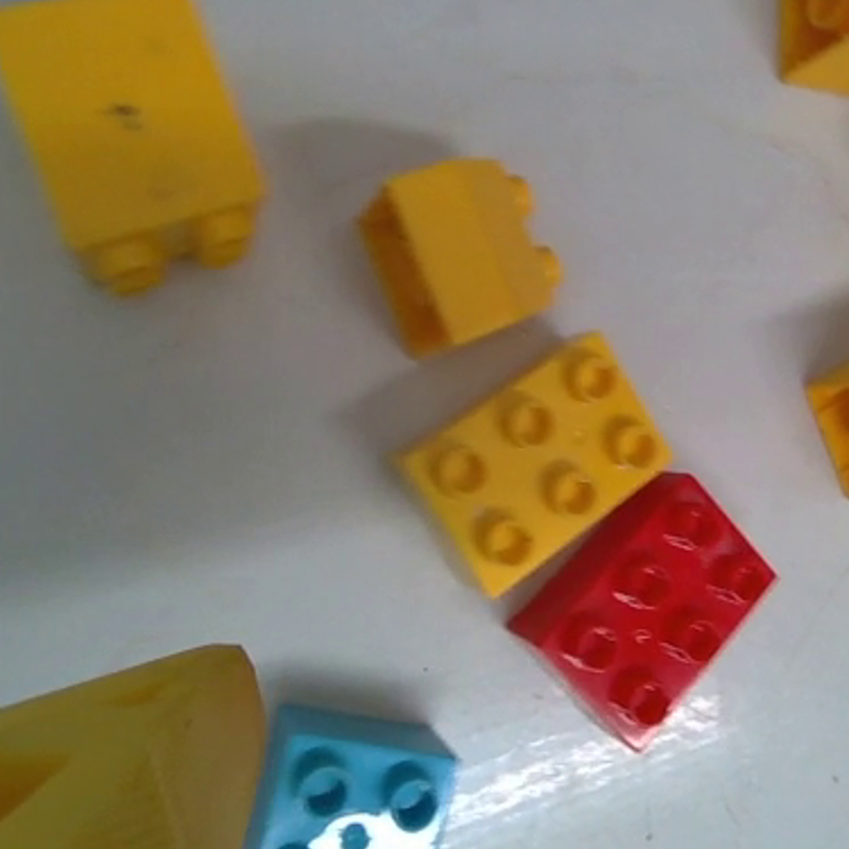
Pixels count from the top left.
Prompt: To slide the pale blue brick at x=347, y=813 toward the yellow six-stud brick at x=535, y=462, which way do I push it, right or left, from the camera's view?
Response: right

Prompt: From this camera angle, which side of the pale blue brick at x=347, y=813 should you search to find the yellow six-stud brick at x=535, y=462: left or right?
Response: right

